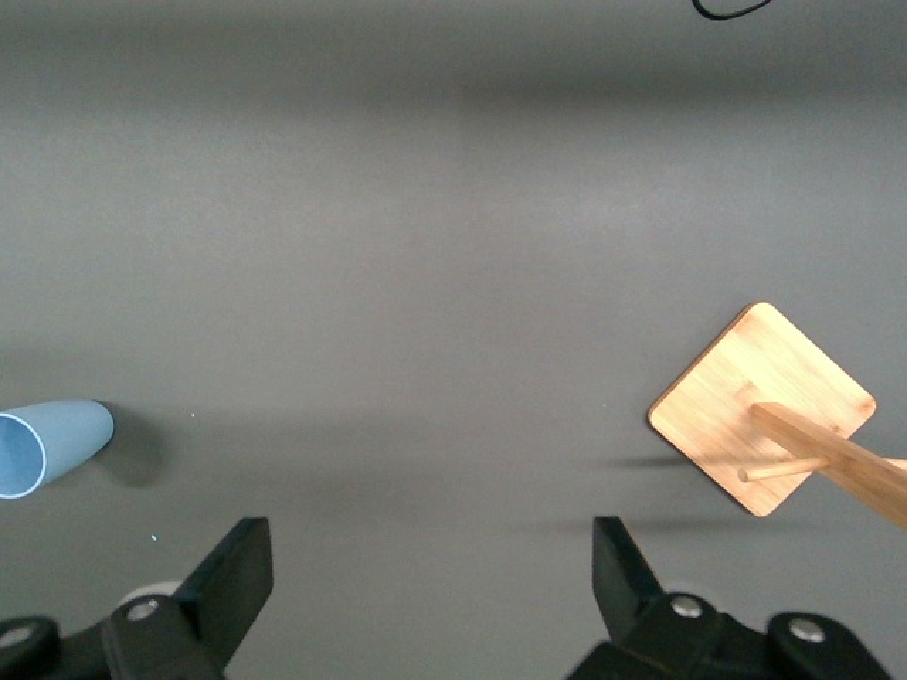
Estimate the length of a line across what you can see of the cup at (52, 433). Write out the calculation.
True size ≈ 7.5 cm
Edge pixels: (47, 402), (60, 476)
Size in pixels = √((60 − 47)² + (476 − 402)²) = 75 px
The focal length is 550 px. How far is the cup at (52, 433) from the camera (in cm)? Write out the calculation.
Distance from the camera = focal length × true size ÷ size in pixels = 550 × 7.5 ÷ 75 = 55.0 cm
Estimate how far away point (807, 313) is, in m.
0.528
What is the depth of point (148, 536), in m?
0.609
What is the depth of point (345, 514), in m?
0.590
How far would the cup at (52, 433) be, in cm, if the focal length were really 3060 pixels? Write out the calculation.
Distance from the camera = focal length × true size ÷ size in pixels = 3060 × 7.5 ÷ 75 = 306.0 cm
